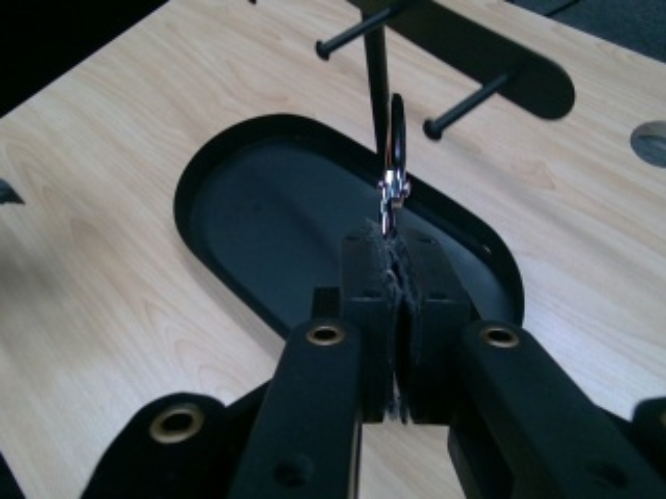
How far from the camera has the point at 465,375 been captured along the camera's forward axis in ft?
0.229

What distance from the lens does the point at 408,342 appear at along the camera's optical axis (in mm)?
81

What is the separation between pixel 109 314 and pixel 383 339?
349mm

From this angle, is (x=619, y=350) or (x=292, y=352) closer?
(x=292, y=352)

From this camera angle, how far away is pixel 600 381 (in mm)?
284

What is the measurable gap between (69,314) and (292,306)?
0.618 ft

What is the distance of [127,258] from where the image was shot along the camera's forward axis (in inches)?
15.44

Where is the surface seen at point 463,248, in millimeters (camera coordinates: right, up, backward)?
(99, 1, -341)

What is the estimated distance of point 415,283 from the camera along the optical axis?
0.082 meters

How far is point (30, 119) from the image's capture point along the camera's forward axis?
50.1 centimetres

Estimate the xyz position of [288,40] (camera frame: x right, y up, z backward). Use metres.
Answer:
(-0.048, 0.227, -0.492)

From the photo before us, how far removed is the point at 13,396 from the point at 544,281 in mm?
407

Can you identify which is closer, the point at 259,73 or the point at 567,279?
the point at 567,279

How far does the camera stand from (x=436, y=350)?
0.252ft

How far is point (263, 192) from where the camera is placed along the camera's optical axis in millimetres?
399

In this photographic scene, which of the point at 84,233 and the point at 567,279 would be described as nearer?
the point at 567,279

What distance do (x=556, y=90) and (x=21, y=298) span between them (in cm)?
42.9

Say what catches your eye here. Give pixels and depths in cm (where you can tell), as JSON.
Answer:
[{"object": "crossbar", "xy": [492, 50], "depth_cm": 16.5}, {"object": "ring", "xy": [392, 146]}]
